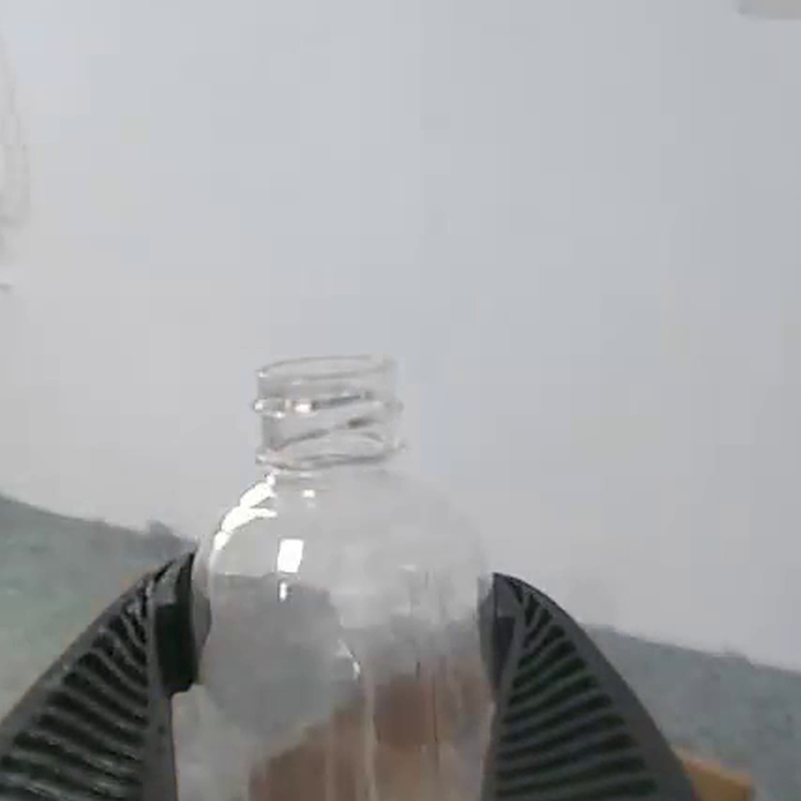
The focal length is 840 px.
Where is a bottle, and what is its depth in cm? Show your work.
Location: (342, 584)
Opposite edges: (196, 610), (481, 610)
Apparent size = 481 - 196 = 285 px
Real size ≈ 4.0 cm
Distance from the camera = focal length × real size / apparent size = 840 × 4.0 / 285 = 11.8 cm
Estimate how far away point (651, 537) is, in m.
0.519
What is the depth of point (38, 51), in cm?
59.8
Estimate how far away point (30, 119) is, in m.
0.625
